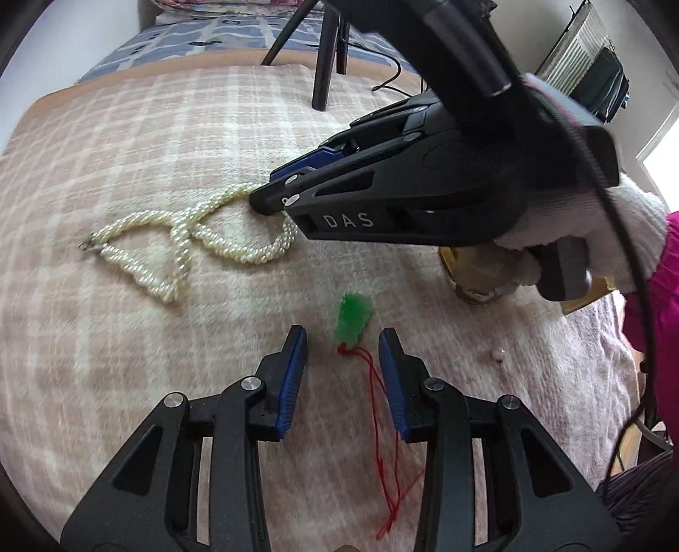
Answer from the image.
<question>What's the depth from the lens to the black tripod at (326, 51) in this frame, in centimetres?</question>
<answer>About 20.5 centimetres from the camera.</answer>
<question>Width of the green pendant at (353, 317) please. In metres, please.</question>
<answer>Best guess: 0.016 metres.</answer>
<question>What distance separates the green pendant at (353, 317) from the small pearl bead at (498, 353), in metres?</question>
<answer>~0.106 metres</answer>
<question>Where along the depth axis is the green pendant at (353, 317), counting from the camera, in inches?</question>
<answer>Maybe 5.3 inches.</answer>
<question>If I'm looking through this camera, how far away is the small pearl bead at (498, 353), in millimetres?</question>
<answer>Close to 147 millimetres.</answer>
